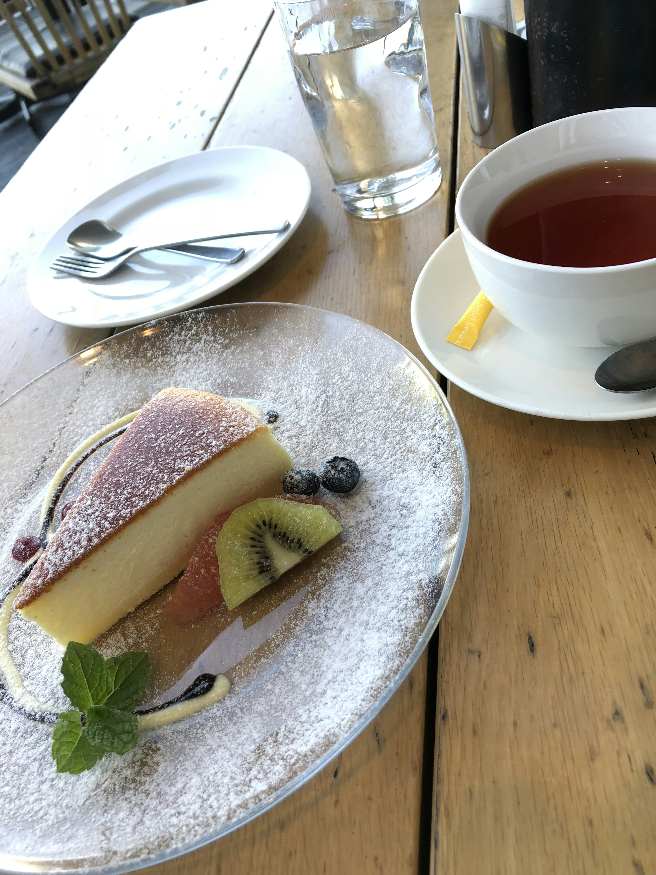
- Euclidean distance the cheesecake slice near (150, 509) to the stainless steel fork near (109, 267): 0.176 m
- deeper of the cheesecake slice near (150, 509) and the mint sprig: The cheesecake slice
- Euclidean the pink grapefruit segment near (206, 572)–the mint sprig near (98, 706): 0.062 m
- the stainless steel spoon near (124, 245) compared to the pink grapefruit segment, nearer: The pink grapefruit segment
